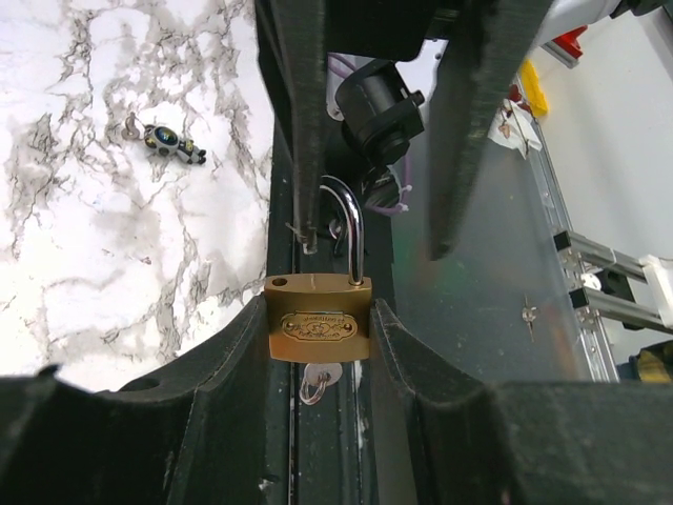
Estimate how far from the lens the spot at pixel (287,273) is. In metres, please. 0.418
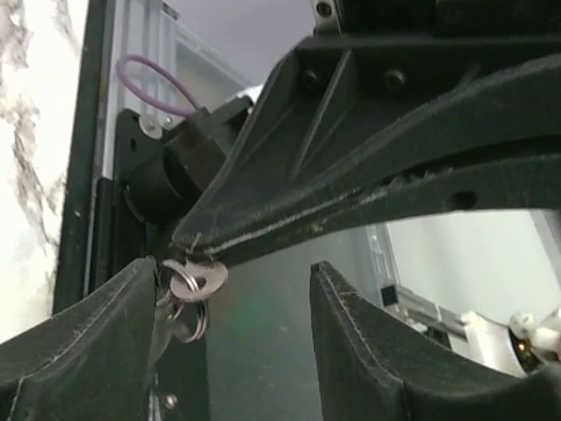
Estimate how far from the lens the spot at pixel (204,182) is. In metres, please. 0.419
